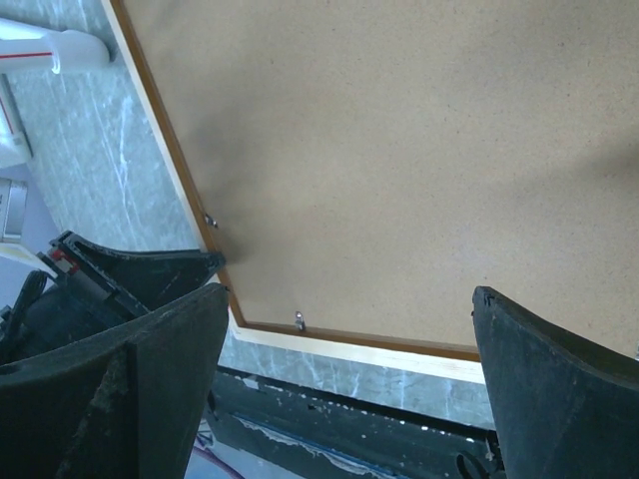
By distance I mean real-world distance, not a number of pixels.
Determine the distance from point (x=375, y=394) to point (x=512, y=84). Roughly is fine. Spell it out.
Answer:
twenty-five centimetres
Less than 40 centimetres from the camera: is that where point (x=581, y=271) is? (Y/N)
Answer:
Y
i need the depth for point (x=211, y=263)
Roughly is fine. Spell it out.
Answer:
forty centimetres
Point (x=515, y=369) and point (x=280, y=459): how much farther off is the second one? Roughly is fine. Spell it out.
Answer:
forty-one centimetres
distance camera point (x=512, y=84)
Roughly is fine. Spell it out.
Answer:
nineteen centimetres
Give me the range from the camera to point (x=375, y=394). Roughly is fine. Spell it out.
Answer:
thirty-four centimetres
